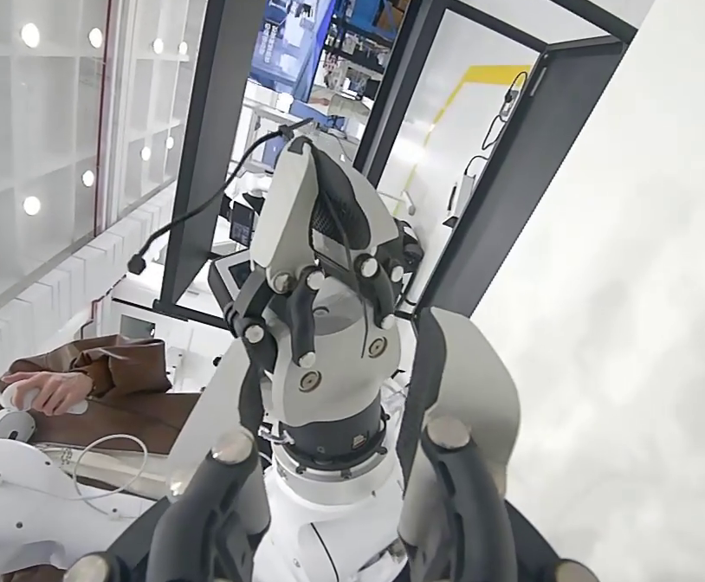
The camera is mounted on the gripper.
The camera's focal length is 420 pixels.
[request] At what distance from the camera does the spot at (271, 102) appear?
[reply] 372.1 cm
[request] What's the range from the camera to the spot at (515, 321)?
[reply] 43.9 cm
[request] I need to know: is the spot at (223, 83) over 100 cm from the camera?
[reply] Nope
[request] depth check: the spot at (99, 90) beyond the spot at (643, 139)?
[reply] Yep
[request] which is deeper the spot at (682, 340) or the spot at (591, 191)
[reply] The spot at (591, 191)
